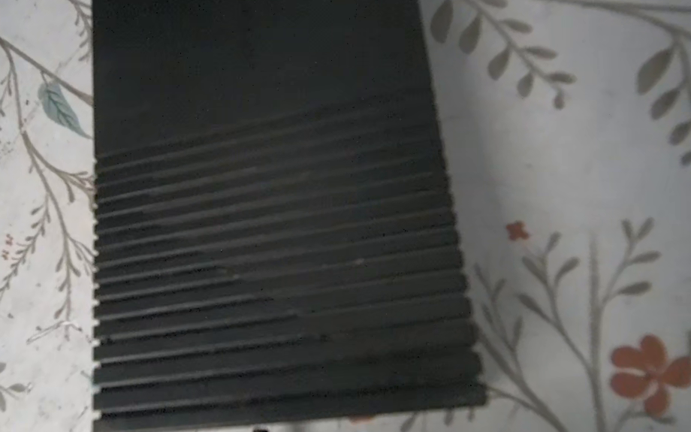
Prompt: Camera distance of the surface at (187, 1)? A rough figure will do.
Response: 4 in

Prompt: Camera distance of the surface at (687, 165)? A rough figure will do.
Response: 4 in

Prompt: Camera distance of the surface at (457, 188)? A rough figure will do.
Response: 4 in

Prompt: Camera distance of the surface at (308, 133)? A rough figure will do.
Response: 3 in

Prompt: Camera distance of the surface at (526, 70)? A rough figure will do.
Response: 5 in

